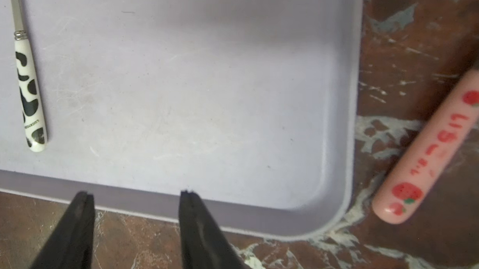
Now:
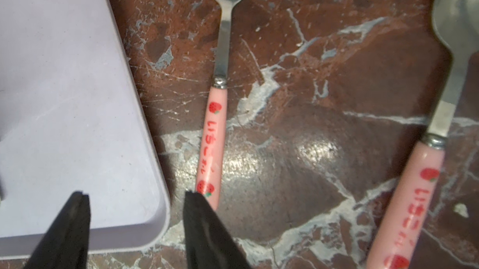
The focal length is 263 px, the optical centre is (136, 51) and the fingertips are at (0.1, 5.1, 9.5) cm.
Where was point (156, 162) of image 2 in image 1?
[340, 146]
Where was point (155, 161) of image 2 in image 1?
[337, 144]
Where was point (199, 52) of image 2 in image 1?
[459, 21]
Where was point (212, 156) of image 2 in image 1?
[440, 158]
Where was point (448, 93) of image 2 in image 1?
out of view
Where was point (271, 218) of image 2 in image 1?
[471, 243]
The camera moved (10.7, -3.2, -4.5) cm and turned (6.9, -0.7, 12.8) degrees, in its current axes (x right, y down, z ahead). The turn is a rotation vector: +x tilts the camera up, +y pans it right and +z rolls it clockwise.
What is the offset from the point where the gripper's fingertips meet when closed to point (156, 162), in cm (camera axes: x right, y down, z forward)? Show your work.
Same point in image 1: (340, 146)
Lens distortion: small
Without the rotation = (340, 146) rotated by (-6.9, 0.7, -12.8) degrees = (374, 133)
Disparity in x = 374 − 156 = 218 px
Pixels from centre = 374 − 136 = 238 px
Depth = (focal length × move right − pixels from centre × move ahead) / disparity = (263 × 10.7 − 238 × (-4.5)) / 218 = (2814.1 − (-1071)) / 218 = 3885.1 / 218 = 17.8 cm
Right of the camera ≈ 1.3 cm
Down from the camera ≈ 7.0 cm
Offset = (right, down, depth) − fingertips = (1.3, 7.0, 17.8) − (0.1, 5.1, 9.5) = (1.2, 1.9, 8.3) cm
Between the fingers? no
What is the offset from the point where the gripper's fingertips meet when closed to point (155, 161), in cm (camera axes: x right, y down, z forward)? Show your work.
Same point in image 1: (337, 144)
Lens distortion: small
Without the rotation = (337, 144) rotated by (-6.9, 0.7, -12.8) degrees = (371, 131)
Disparity in x = 371 − 155 = 216 px
Pixels from centre = 371 − 136 = 235 px
Depth = (focal length × move right − pixels from centre × move ahead) / disparity = (263 × 10.7 − 235 × (-4.5)) / 216 = (2814.1 − (-1057.5)) / 216 = 3871.6 / 216 = 17.9 cm
Right of the camera ≈ 1.2 cm
Down from the camera ≈ 7.0 cm
Offset = (right, down, depth) − fingertips = (1.2, 7.0, 17.9) − (0.1, 5.1, 9.5) = (1.1, 1.9, 8.4) cm
Between the fingers? no
